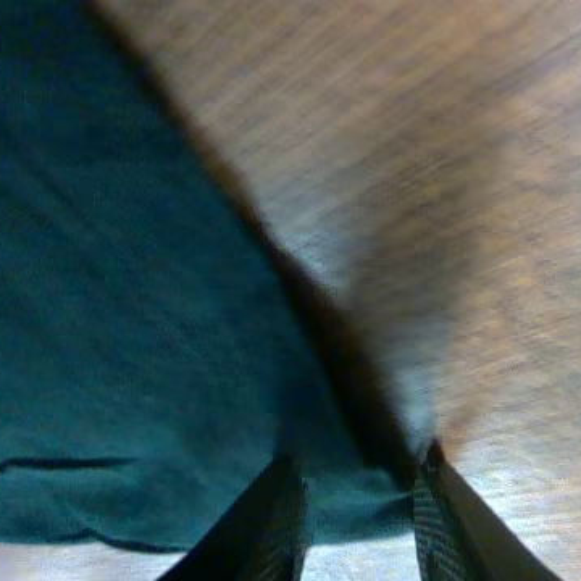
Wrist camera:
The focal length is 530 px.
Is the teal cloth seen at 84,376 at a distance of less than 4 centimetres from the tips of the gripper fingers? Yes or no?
no

